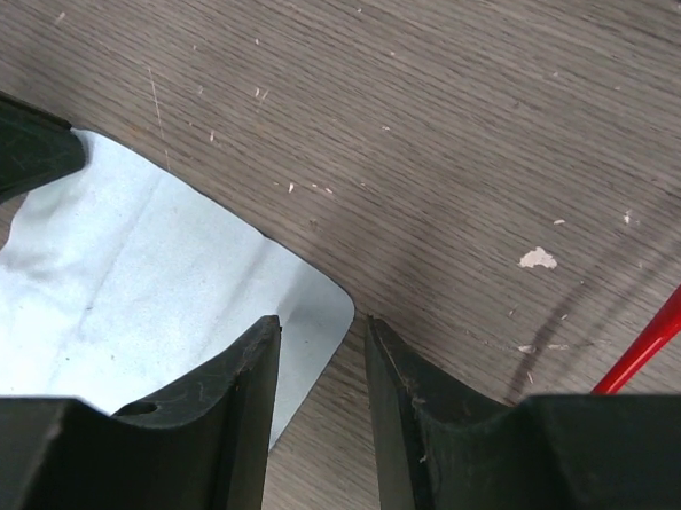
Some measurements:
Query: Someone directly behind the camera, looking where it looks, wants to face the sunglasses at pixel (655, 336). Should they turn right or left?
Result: right
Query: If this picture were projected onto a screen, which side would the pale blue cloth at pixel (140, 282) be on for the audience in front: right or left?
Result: left
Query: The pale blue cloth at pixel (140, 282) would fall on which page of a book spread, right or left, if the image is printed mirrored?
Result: right
